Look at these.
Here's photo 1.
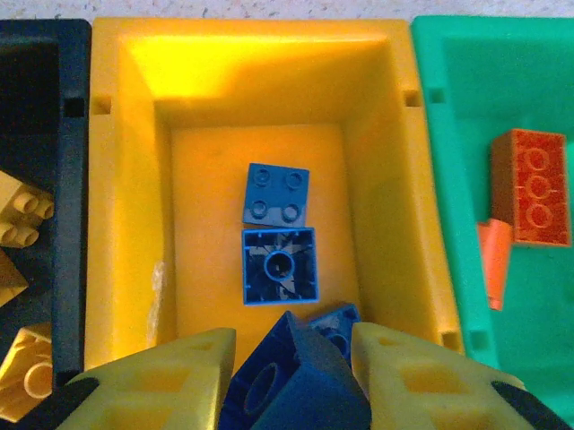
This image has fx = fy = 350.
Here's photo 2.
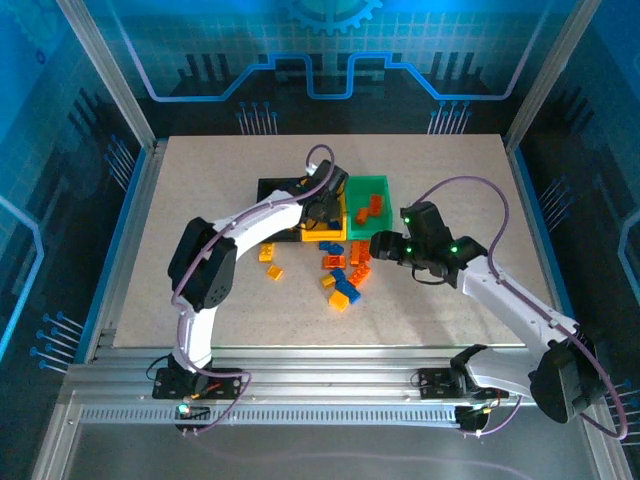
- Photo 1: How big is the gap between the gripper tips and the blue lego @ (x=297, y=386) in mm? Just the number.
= 23
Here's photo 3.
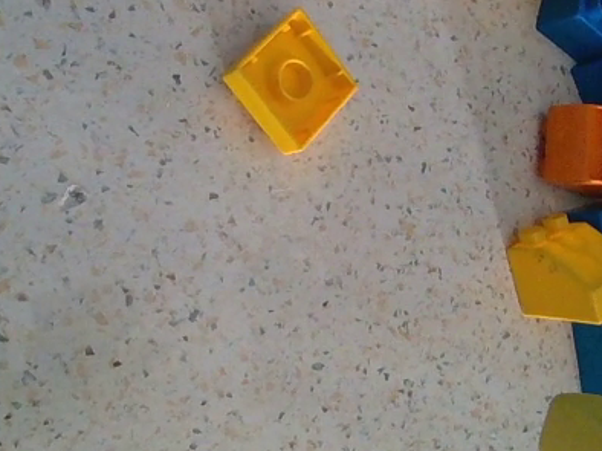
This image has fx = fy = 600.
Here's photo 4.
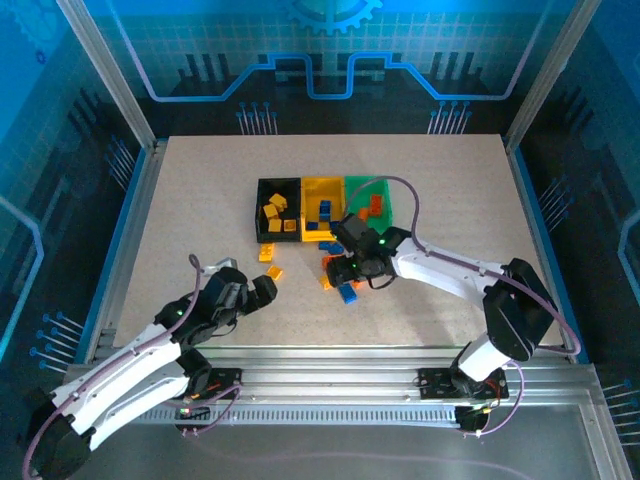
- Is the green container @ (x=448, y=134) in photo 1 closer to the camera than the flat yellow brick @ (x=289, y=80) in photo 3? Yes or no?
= yes
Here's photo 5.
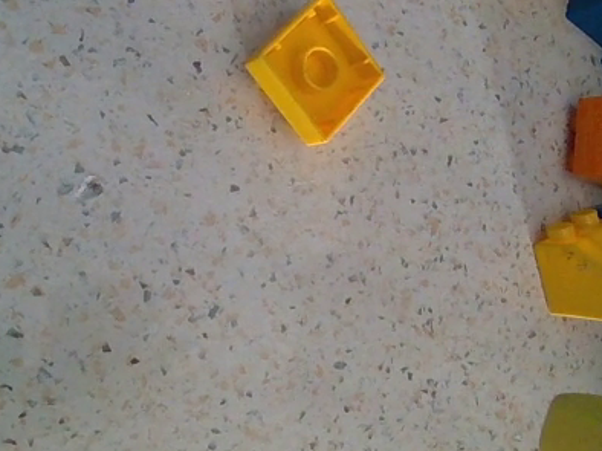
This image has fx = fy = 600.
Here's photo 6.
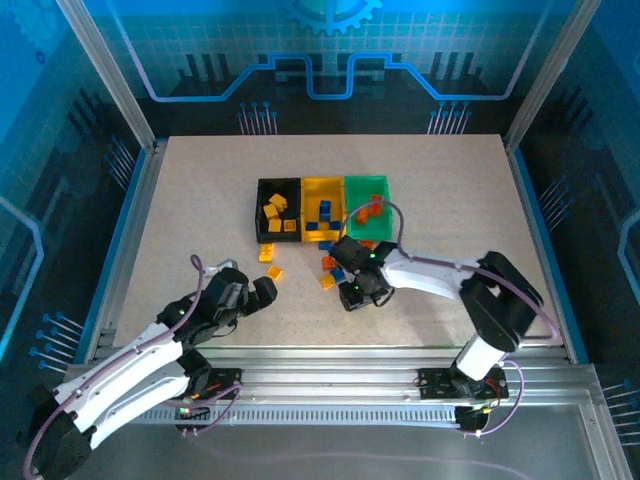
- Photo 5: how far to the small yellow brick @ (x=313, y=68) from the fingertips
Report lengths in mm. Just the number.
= 109
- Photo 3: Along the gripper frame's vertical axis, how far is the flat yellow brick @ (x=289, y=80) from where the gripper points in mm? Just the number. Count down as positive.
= -25
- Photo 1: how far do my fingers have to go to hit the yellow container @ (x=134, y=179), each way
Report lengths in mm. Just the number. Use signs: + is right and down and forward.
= (-59, -25, 53)
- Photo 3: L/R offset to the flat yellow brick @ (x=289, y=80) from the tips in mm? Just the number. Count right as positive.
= 12
